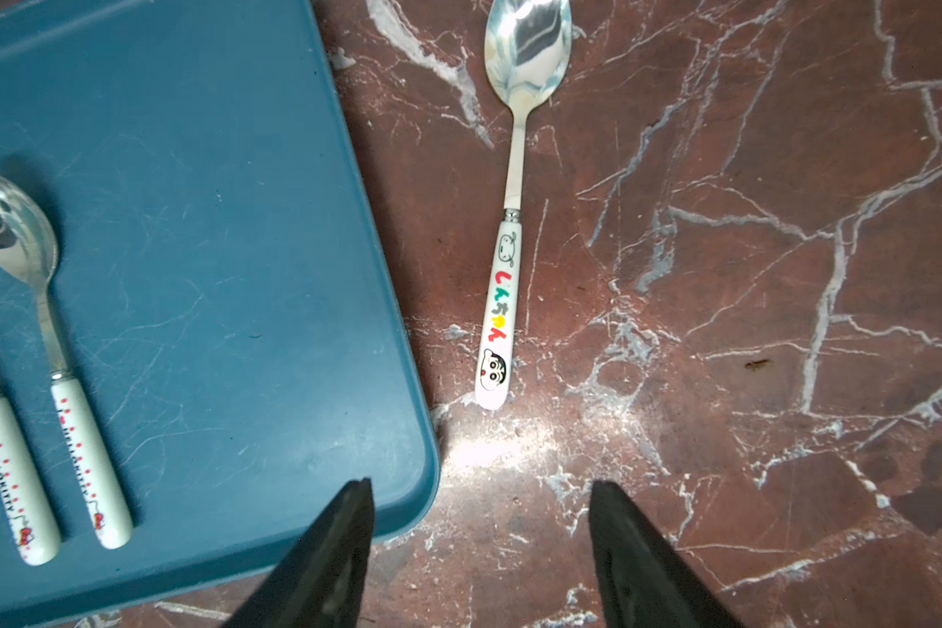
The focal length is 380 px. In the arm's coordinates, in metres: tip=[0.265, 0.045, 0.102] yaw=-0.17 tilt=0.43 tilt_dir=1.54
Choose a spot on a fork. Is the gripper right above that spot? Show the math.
Fork: at (32, 521)
Spot straight below the gripper: (492, 397)
Gap right in the image ≈ -0.230 m
Gap up in the image ≈ -0.065 m
Image right, in the arm's axes = (cos(yaw), sin(yaw)) = (cos(-0.17), sin(-0.17)) = (0.986, -0.169)
Image up, in the arm's axes = (-sin(yaw), cos(yaw)) = (0.169, 0.986)
Move = gap right * image right + gap up * image up = -0.230 * (0.986, -0.169) + (-0.065) * (0.169, 0.986) = (-0.238, -0.025) m
New position = tip + move = (0.265, 0.045) + (-0.238, -0.025) = (0.027, 0.020) m
Length of the move = sqrt((-0.238)^2 + (-0.025)^2) = 0.239 m
Lined up (within 0.02 m)? 0.239 >= 0.02, so no
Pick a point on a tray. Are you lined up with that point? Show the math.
Tray: at (144, 95)
Spot straight below the gripper: (492, 397)
Gap right in the image ≈ -0.167 m
Gap up in the image ≈ 0.132 m
Image right, in the arm's axes = (cos(yaw), sin(yaw)) = (cos(-0.17), sin(-0.17)) = (0.986, -0.169)
Image up, in the arm's axes = (-sin(yaw), cos(yaw)) = (0.169, 0.986)
Move = gap right * image right + gap up * image up = -0.167 * (0.986, -0.169) + 0.132 * (0.169, 0.986) = (-0.142, 0.158) m
New position = tip + move = (0.265, 0.045) + (-0.142, 0.158) = (0.123, 0.203) m
Length of the move = sqrt((-0.142)^2 + 0.158^2) = 0.212 m
Lined up (within 0.02 m)? 0.212 >= 0.02, so no
